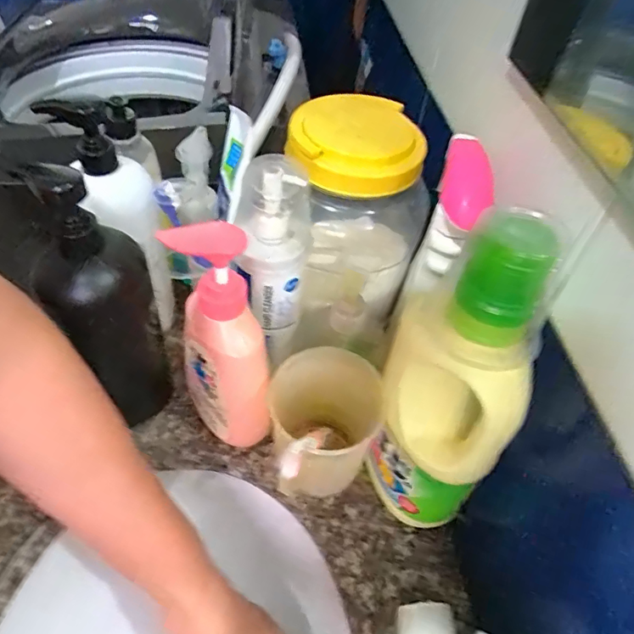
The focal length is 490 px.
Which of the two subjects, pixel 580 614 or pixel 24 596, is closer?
pixel 580 614

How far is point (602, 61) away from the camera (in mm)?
405

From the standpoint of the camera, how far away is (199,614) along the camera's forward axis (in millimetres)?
349

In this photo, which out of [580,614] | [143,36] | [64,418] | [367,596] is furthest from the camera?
[143,36]

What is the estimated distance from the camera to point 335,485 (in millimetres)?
414

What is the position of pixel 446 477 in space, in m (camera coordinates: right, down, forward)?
(0.090, 0.113, 0.353)

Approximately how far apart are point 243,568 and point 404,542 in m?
0.180

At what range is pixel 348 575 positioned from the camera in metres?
0.397

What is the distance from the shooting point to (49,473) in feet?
0.992

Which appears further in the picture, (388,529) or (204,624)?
(388,529)

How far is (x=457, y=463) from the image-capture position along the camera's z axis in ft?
1.130

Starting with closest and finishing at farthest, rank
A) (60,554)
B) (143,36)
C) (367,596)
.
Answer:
(367,596)
(60,554)
(143,36)

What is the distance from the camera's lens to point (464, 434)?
0.331m

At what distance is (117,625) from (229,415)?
0.232 metres

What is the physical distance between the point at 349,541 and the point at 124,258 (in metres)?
0.295

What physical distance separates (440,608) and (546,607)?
7.3cm

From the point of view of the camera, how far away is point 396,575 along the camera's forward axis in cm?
40.0

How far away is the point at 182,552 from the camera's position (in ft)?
1.130

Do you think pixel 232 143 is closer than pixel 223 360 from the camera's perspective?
No

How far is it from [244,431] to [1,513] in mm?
211

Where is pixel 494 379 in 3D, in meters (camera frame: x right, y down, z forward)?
(0.104, 0.037, 0.296)

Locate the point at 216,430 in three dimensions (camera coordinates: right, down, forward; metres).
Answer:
(-0.090, 0.101, 0.433)

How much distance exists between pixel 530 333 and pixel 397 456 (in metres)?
0.147
